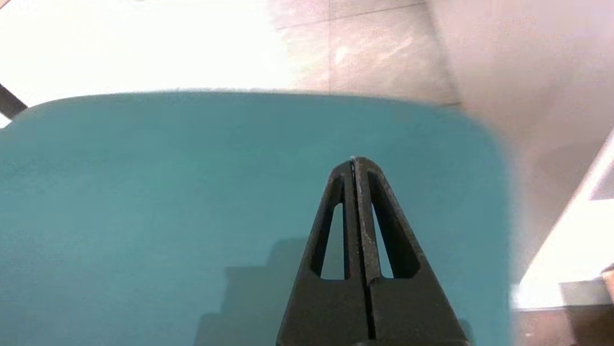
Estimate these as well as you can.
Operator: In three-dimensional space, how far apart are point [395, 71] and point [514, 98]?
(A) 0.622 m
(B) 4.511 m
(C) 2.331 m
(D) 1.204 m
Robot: A
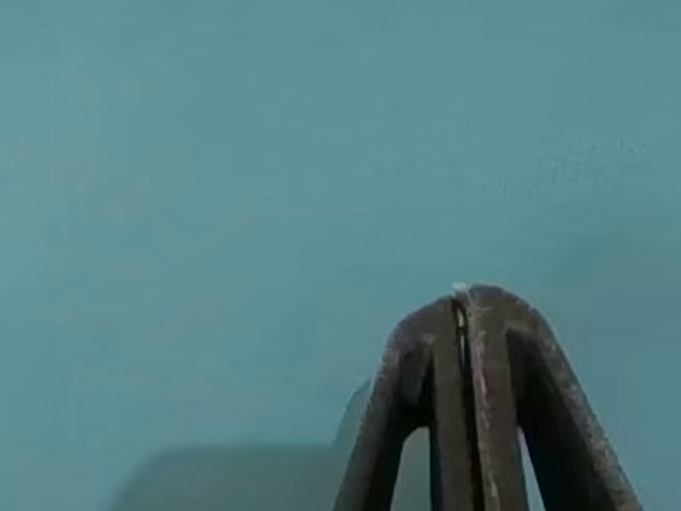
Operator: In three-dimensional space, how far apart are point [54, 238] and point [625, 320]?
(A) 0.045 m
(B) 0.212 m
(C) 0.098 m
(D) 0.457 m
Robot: C
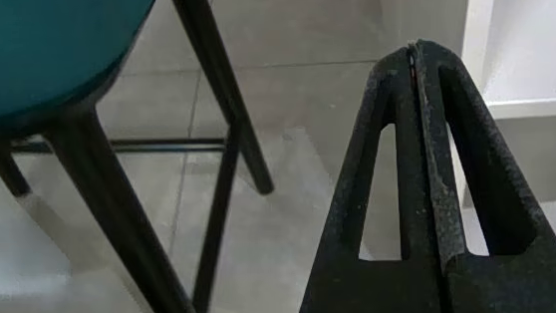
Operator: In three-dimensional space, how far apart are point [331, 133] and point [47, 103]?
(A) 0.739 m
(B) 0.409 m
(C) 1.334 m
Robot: A
